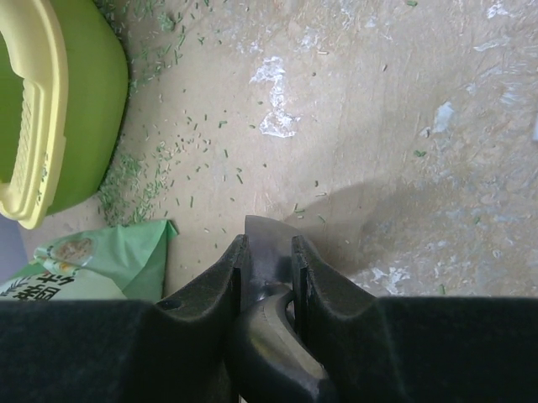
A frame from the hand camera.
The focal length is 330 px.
[request] distance gripper fingertips→the pale-green litter bag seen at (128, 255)?
[reply] The straight-line distance between the gripper tips and the pale-green litter bag is 25.1 centimeters.
